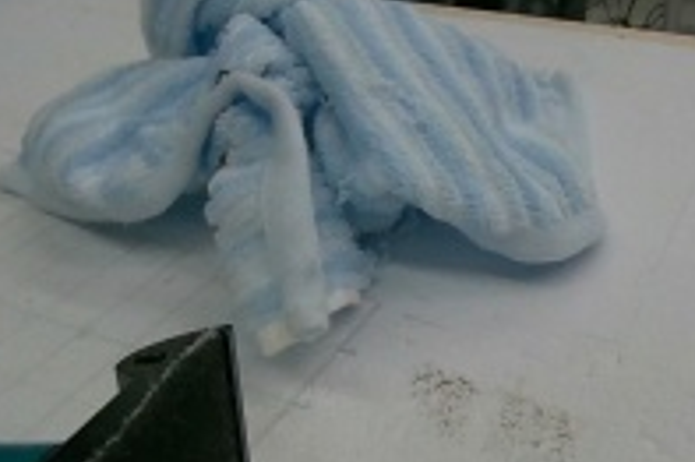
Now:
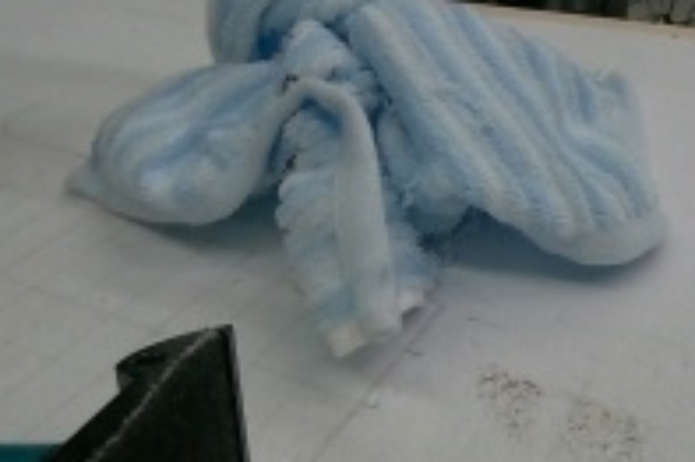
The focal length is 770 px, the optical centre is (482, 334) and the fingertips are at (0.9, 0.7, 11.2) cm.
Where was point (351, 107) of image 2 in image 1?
[281, 102]
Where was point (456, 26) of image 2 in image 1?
[394, 23]
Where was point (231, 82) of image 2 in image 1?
[165, 78]
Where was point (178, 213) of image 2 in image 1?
[108, 210]
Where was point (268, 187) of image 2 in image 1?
[200, 184]
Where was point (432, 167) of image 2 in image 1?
[366, 164]
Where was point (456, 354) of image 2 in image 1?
[390, 352]
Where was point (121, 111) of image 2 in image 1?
[51, 106]
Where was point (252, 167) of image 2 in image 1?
[184, 163]
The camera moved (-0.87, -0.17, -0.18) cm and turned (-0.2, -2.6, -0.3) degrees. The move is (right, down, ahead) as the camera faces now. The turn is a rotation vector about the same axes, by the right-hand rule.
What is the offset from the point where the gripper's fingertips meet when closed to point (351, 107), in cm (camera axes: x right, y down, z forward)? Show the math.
In image 1: (281, 102)
Lens distortion: small
Corrected for the turn = (281, 102) rotated by (0.2, 2.6, 0.3) degrees = (319, 101)
Disparity in x = 319 - 351 = -32 px
Pixels from centre = 319 - 482 = -163 px
Depth = (focal length · move right - pixels from centre · move ahead) / disparity = (770 · (-0.87) - (-163) · (-0.18)) / (-32) = (-669.9 - 29.34) / (-32) = -699.24 / (-32) = 21.9 cm
Right of the camera = (x - centre x) · depth / focal length = (351 - 482) · 21.9 / 770 = -3.7 cm
Down from the camera = (y - centre y) · depth / focal length = (107 - 334) · 21.9 / 770 = -6.5 cm
From the fingertips = (right, down, depth) - fingertips = (-3.7, -6.5, 21.9) - (0.9, 0.7, 11.2) = (-4.6, -7.2, 10.7) cm
Between the fingers? no
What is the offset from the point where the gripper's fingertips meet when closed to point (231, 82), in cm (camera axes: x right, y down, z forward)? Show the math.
In image 1: (165, 78)
Lens distortion: small
Corrected for the turn = (165, 78) rotated by (0.2, 2.6, 0.3) degrees = (206, 78)
Disparity in x = 206 - 231 = -25 px
Pixels from centre = 206 - 482 = -276 px
Depth = (focal length · move right - pixels from centre · move ahead) / disparity = (770 · (-0.87) - (-276) · (-0.18)) / (-25) = (-669.9 - 49.68) / (-25) = -719.58 / (-25) = 28.8 cm
Right of the camera = (x - centre x) · depth / focal length = (231 - 482) · 28.8 / 770 = -9.4 cm
Down from the camera = (y - centre y) · depth / focal length = (82 - 334) · 28.8 / 770 = -9.4 cm
From the fingertips = (right, down, depth) - fingertips = (-9.4, -9.4, 28.8) - (0.9, 0.7, 11.2) = (-10.3, -10.1, 17.6) cm
Between the fingers? no
